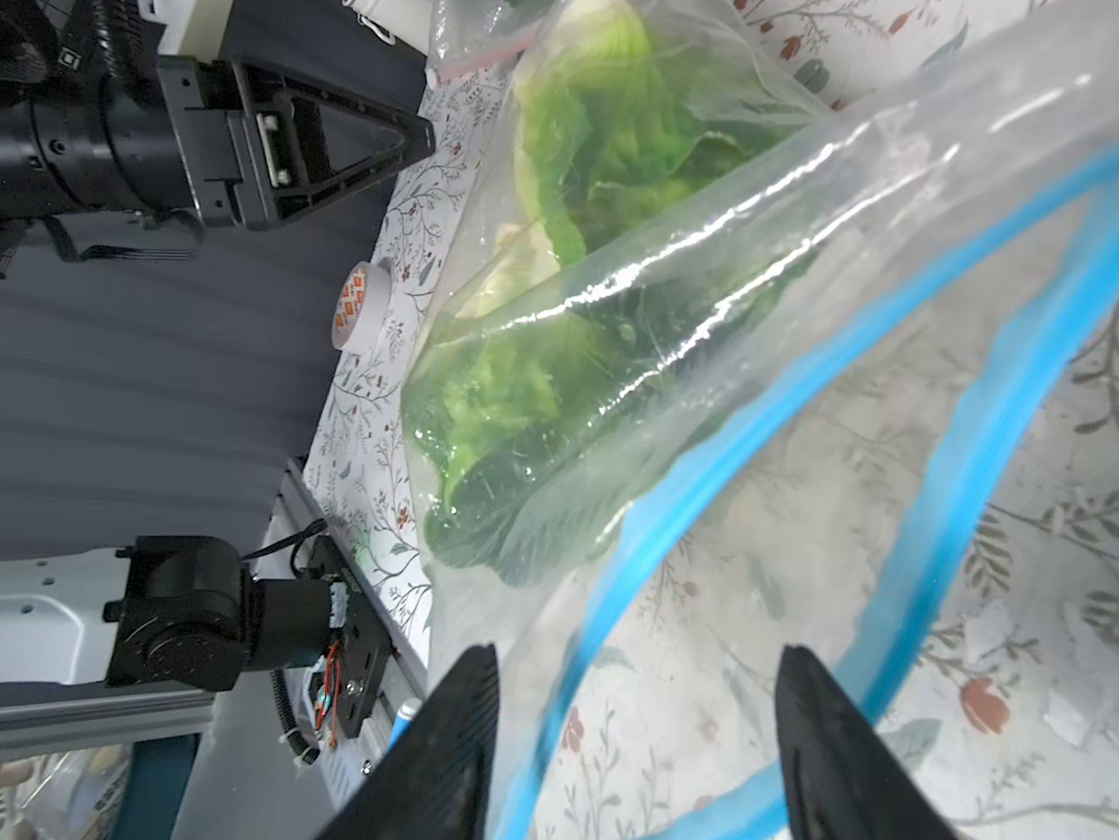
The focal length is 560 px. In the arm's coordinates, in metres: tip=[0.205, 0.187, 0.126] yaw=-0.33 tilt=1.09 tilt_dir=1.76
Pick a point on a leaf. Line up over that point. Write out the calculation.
Leaf: pixel (911, 741)
Going straight down, the gripper lands at: (898, 657)
Error right in the image: about -0.002 m
Error up in the image: about -0.021 m
Image right, in the arm's axes = (cos(yaw), sin(yaw)) = (cos(-0.33), sin(-0.33)) = (0.946, -0.324)
Image up, in the arm's axes = (-sin(yaw), cos(yaw)) = (0.324, 0.946)
Move = error right * image right + error up * image up = -0.002 * (0.946, -0.324) + (-0.021) * (0.324, 0.946) = (-0.009, -0.019) m
Target = tip + move = (0.205, 0.187) + (-0.009, -0.019) = (0.196, 0.168) m
Length of the move = sqrt((-0.009)^2 + (-0.019)^2) = 0.021 m
Lined up already (within 0.02 m)? 0.021 >= 0.02, so no
